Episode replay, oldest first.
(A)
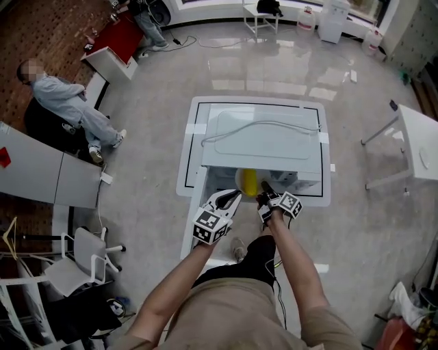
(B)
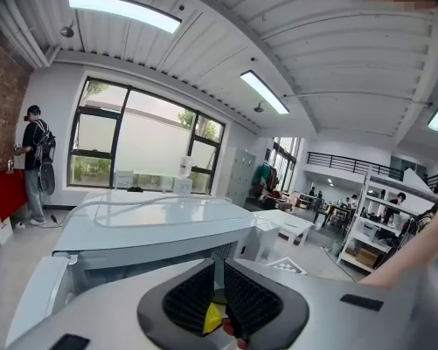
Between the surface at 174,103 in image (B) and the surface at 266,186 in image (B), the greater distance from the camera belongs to the surface at 266,186 in image (B).
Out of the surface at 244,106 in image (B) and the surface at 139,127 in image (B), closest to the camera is the surface at 139,127 in image (B).
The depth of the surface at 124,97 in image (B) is 2.27 meters.
